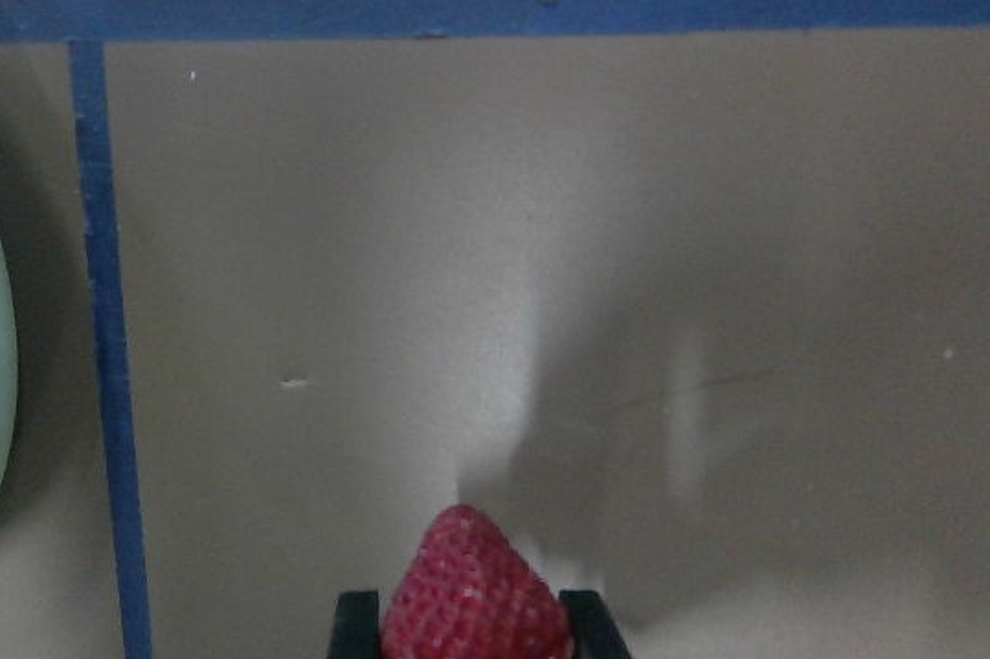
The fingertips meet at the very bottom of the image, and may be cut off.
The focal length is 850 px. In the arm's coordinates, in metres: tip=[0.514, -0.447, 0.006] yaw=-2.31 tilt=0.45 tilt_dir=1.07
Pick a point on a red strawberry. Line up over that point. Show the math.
Red strawberry: pixel (476, 632)
Going straight down, the gripper lands at: (469, 645)
Error right in the image ≈ 0.011 m
Error up in the image ≈ 0.018 m
Image right, in the arm's axes = (cos(yaw), sin(yaw)) = (cos(-2.31), sin(-2.31)) = (-0.674, -0.739)
Image up, in the arm's axes = (-sin(yaw), cos(yaw)) = (0.739, -0.674)
Move = error right × image right + error up × image up = 0.011 × (-0.674, -0.739) + 0.018 × (0.739, -0.674) = (0.006, -0.020) m
New position = tip + move = (0.514, -0.447) + (0.006, -0.020) = (0.520, -0.467) m
Distance to move = √(0.006² + (-0.020)²) = 0.021 m
Lined up before moving (within 0.02 m)? 0.021 ≥ 0.02, so no
